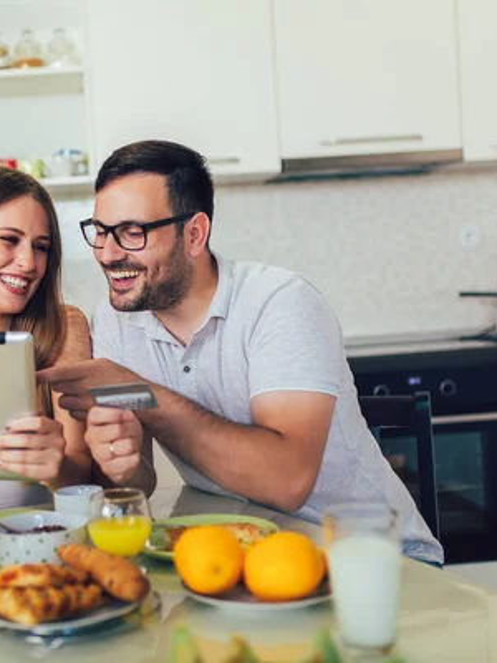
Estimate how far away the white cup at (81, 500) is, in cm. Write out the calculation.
Edge pixels: (53, 501), (103, 501)
True span ~ 6.9 cm
Apparent span = 103 - 53 = 50 px
Focal length ~ 900 px
Distance from the camera = focal length * true span / apparent span = 900 * 6.9 / 50 = 124.2 cm
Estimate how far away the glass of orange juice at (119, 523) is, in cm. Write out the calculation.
Edge pixels: (123, 487), (123, 557)
True span ~ 8.4 cm
Apparent span = 557 - 487 = 70 px
Distance from the camera = focal length * true span / apparent span = 900 * 8.4 / 70 = 108.0 cm
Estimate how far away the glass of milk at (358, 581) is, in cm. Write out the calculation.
Edge pixels: (357, 502), (374, 659)
True span ~ 14.5 cm
Apparent span = sqrt((374 - 357)**2 + (659 - 502)**2) = 158 px
Distance from the camera = focal length * true span / apparent span = 900 * 14.5 / 158 = 82.6 cm
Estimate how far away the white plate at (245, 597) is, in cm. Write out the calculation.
Edge pixels: (189, 598), (330, 592)
True span ~ 14.4 cm
Apparent span = sqrt((330 - 189)**2 + (598 - 592)**2) = 141 px
Distance from the camera = focal length * true span / apparent span = 900 * 14.4 / 141 = 91.9 cm
